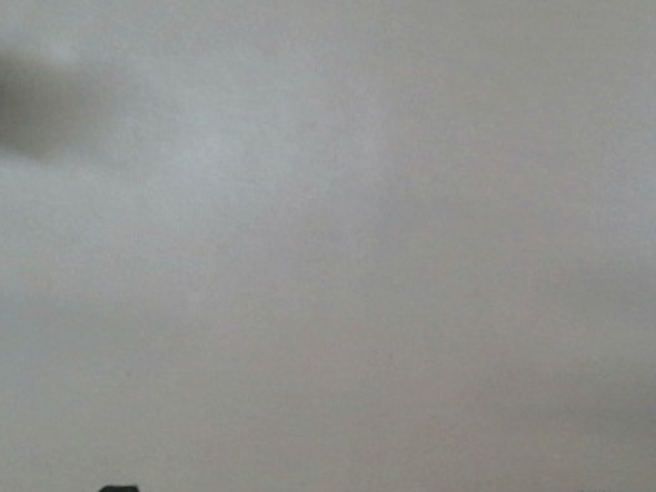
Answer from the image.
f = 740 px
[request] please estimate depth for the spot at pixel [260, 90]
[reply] 0.594 m or so.
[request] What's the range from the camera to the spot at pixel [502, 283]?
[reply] About 0.570 m.
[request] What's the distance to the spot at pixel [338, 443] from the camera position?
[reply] It's about 0.600 m away.
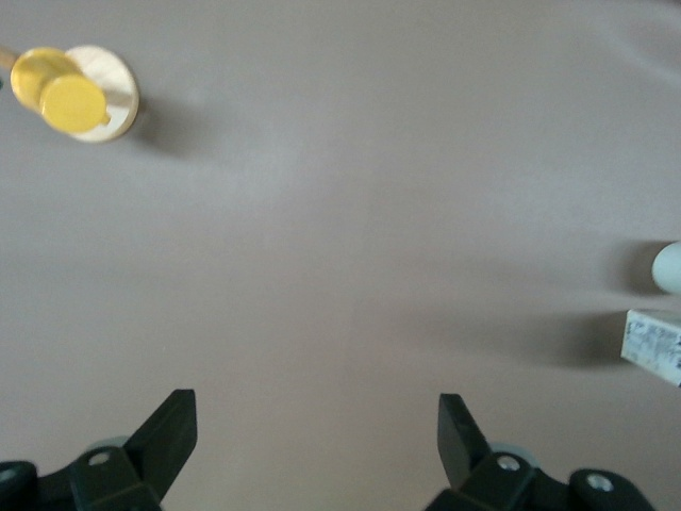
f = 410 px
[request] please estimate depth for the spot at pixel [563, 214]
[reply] 0.584 m or so.
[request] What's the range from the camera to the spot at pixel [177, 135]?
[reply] About 0.594 m.
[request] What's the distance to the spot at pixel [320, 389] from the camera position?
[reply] It's about 0.635 m away.
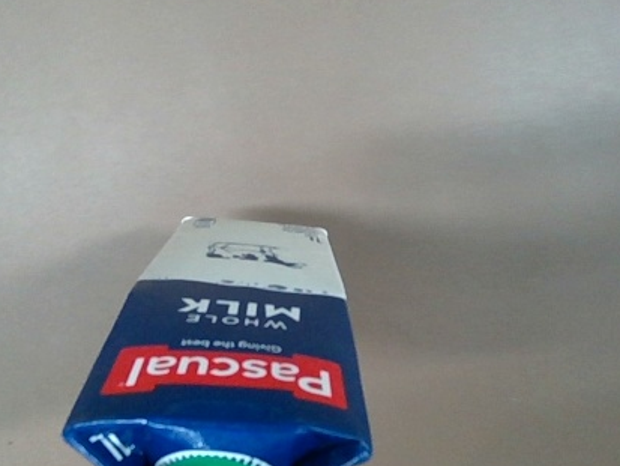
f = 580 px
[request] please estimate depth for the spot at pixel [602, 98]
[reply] 0.382 m or so.
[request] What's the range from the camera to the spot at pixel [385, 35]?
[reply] About 0.365 m.
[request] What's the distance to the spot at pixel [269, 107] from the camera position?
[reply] It's about 0.365 m away.
